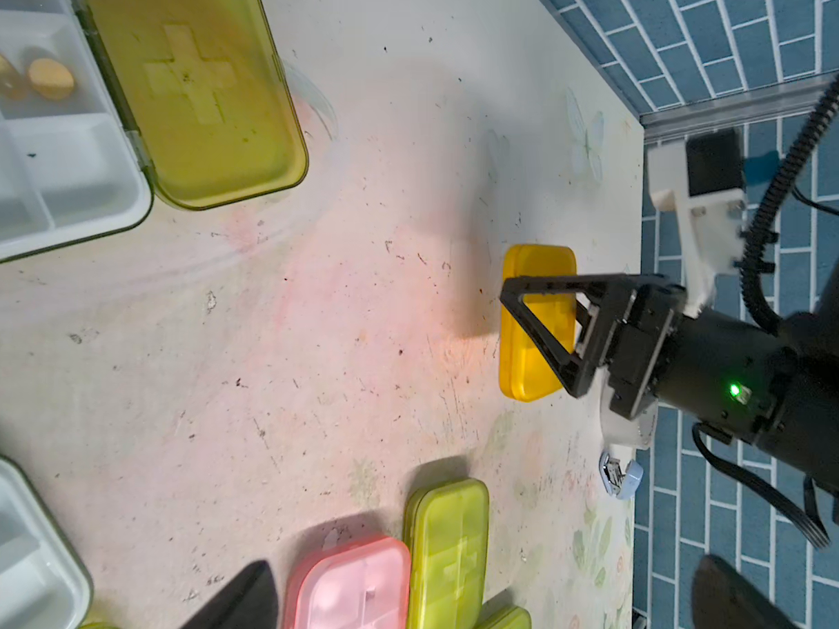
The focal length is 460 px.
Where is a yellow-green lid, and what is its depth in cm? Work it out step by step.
Position in the image: (174, 11)
Edge pixels: (106, 73), (264, 16)
Span in the image = √((264 - 106)² + (73 - 16)²) = 168 px
Physical span ≈ 7.2 cm
Depth = focal length · physical span / span in the image = 460 · 7.2 / 168 = 19.7 cm
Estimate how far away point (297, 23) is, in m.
0.234
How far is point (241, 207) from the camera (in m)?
0.213
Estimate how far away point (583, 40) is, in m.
0.548
